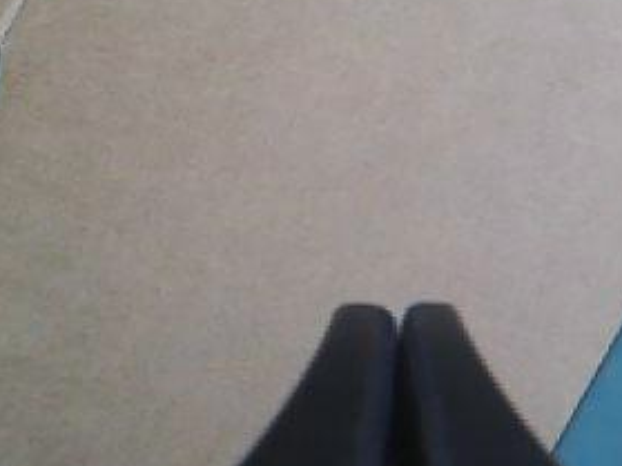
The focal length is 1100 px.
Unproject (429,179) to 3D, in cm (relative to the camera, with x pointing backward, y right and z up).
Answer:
(-25.0, 2.7, 1.2)

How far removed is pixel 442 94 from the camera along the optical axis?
0.26 metres

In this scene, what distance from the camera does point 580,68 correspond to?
257 mm

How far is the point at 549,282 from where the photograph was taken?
0.791 ft

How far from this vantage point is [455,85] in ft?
0.84

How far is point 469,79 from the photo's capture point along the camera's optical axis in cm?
25.7

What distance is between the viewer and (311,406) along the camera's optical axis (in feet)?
0.32

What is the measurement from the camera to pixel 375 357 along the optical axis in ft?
0.35

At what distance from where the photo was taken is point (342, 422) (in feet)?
0.31

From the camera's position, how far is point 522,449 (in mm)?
91
